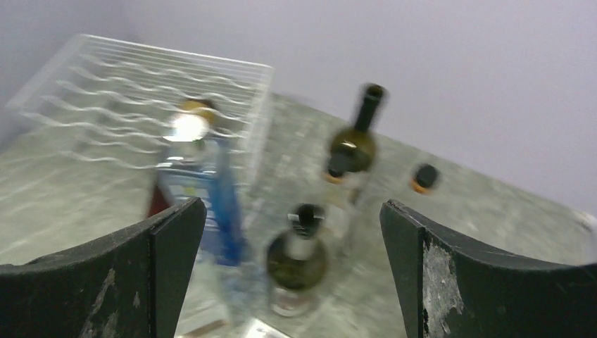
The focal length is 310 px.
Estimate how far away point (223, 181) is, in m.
0.32
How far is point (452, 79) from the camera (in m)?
0.55
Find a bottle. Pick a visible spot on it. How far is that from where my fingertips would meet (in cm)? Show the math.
Where the fingertips would meet: at (292, 206), depth ≈ 14.9 cm
Bottle: at (297, 255), depth ≈ 29.8 cm
Forward = object depth - fingertip depth = 29.8 - 14.9 = 14.9 cm
Right of the fingertips ≈ -0.1 cm
Down from the fingertips ≈ 6.7 cm
Straight-line distance = √(forward² + right² + down²) = √(14.9² + (-0.1)² + 6.7²) = 16.3 cm
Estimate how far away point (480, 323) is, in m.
0.07
